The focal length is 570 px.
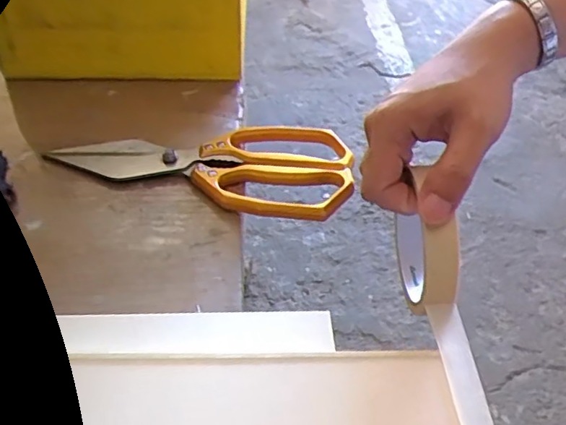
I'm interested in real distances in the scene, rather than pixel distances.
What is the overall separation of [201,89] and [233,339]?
27.2cm

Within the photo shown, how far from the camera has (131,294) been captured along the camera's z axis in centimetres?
33.8

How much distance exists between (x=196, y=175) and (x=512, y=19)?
229mm

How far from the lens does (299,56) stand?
7.217ft

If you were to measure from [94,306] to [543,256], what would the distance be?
134.3cm

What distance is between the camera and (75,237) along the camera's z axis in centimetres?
37.5

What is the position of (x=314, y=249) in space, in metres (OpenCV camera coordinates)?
(0.079, 0.092, 1.435)

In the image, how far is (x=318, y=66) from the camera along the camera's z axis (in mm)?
2137

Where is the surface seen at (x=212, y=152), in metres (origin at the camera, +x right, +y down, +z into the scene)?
(-0.053, -0.045, 0.425)

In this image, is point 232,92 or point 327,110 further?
point 327,110

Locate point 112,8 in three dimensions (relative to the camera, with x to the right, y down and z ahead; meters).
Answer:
(-0.143, -0.172, 0.478)

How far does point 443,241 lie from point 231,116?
23.0 cm

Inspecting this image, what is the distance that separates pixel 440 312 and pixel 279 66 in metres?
1.888

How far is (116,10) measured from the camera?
1.572 feet

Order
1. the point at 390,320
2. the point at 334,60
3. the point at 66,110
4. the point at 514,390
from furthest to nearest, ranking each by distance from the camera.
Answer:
the point at 334,60 → the point at 390,320 → the point at 514,390 → the point at 66,110

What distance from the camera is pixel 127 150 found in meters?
0.434

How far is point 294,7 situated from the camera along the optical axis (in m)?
2.602

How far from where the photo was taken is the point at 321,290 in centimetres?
135.5

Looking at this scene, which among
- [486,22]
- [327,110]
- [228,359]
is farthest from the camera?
[327,110]

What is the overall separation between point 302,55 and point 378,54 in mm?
291

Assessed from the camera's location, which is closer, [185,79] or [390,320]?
[185,79]

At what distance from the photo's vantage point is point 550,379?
46.64 inches
